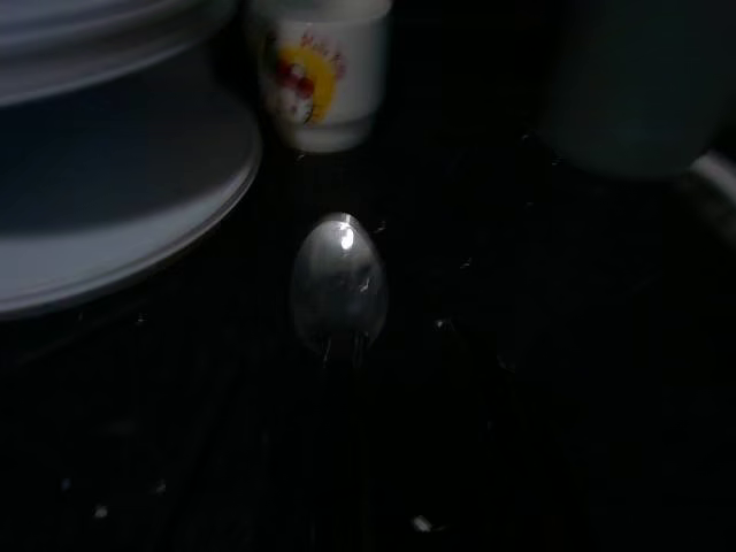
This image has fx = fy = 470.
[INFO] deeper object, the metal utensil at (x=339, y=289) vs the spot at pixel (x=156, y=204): The spot at pixel (x=156, y=204)
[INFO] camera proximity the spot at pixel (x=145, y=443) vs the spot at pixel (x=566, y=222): The spot at pixel (x=145, y=443)
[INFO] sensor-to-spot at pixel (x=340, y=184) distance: 11 inches
